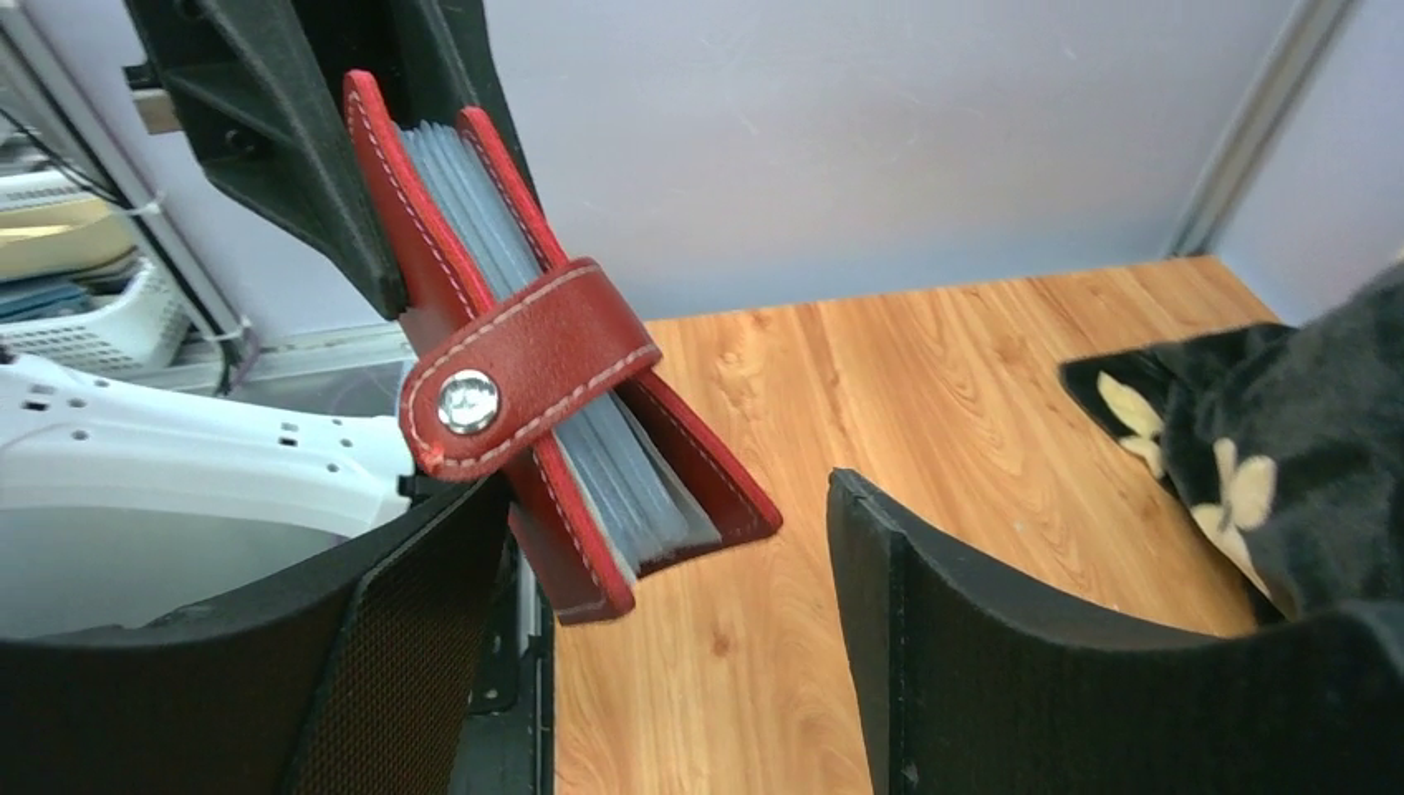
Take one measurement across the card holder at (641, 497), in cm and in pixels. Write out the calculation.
True span ≈ 9.3 cm
Edges: (356, 153), (658, 570)
Span in pixels = √((658 - 356)² + (570 - 153)²) = 515 px
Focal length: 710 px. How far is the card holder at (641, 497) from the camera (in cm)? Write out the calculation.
Distance from the camera = focal length · true span / span in pixels = 710 · 9.3 / 515 = 12.8 cm
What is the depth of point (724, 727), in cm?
45.3
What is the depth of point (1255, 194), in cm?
70.7
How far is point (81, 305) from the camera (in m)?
0.641
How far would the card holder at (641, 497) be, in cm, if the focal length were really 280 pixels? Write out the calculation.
Distance from the camera = focal length · true span / span in pixels = 280 · 9.3 / 515 = 5.1 cm
